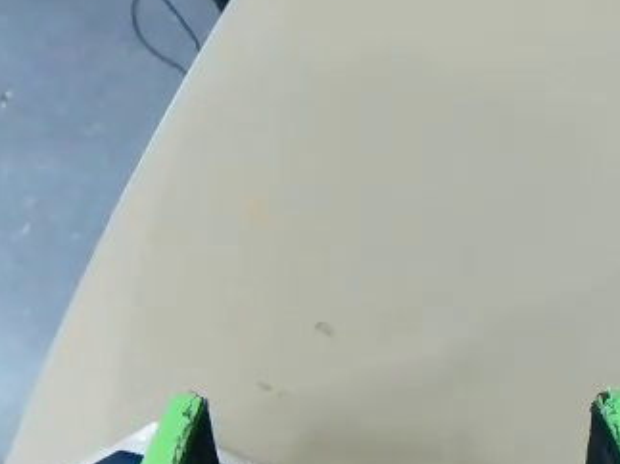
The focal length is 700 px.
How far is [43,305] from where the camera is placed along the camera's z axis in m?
1.400

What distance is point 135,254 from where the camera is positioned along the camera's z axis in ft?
1.685

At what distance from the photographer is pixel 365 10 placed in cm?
49.1

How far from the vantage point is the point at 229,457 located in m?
0.469

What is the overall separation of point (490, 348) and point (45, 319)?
117.1 cm

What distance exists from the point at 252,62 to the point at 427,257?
193 millimetres

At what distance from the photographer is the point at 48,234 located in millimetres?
1429

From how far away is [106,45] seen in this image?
1.481m

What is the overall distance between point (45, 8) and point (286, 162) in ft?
4.286

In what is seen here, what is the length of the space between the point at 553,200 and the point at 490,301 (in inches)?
3.19

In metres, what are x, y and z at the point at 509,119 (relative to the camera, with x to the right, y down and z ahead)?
(0.136, -0.077, 0.460)

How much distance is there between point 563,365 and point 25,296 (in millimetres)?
1256

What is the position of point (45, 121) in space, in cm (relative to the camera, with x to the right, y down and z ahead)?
(-60.0, -23.9, 148.1)

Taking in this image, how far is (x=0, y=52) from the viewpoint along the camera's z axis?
5.062ft

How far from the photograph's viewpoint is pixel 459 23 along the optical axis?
476mm

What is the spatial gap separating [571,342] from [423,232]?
124mm

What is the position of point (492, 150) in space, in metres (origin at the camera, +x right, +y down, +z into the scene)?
(0.124, -0.055, 0.460)

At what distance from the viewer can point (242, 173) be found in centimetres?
50.3
